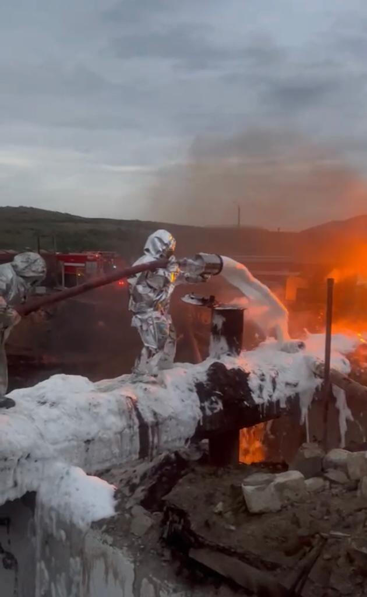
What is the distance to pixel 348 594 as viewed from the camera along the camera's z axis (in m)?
3.16

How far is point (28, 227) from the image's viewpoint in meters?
69.2

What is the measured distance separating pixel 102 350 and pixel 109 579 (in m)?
17.5

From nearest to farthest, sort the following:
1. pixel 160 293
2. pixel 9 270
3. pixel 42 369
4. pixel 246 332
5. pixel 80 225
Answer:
1. pixel 9 270
2. pixel 160 293
3. pixel 246 332
4. pixel 42 369
5. pixel 80 225

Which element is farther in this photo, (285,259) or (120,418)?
(285,259)

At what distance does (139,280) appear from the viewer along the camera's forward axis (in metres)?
6.00

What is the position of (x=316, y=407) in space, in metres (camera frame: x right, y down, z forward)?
(1.68, 1.38, 7.38)

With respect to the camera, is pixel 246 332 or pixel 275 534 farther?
pixel 246 332

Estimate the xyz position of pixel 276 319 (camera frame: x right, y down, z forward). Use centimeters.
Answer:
(127, 28, 798)

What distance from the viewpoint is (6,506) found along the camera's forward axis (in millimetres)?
4879

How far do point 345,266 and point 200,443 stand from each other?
1663 centimetres

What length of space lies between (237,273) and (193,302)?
2.21 feet

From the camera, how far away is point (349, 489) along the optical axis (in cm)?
418

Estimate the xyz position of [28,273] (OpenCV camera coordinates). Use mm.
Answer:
(-1245, -199, 4695)

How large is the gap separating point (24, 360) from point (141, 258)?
52.1 feet

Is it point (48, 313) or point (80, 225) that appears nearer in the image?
point (48, 313)

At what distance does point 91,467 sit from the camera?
16.8 feet

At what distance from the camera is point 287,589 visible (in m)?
3.24

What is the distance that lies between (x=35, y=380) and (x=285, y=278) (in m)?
10.3

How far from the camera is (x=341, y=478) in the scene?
4.30 metres

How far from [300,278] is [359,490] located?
50.2ft

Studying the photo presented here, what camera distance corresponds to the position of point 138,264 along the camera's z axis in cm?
595

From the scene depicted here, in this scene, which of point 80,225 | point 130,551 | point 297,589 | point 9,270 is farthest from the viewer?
point 80,225
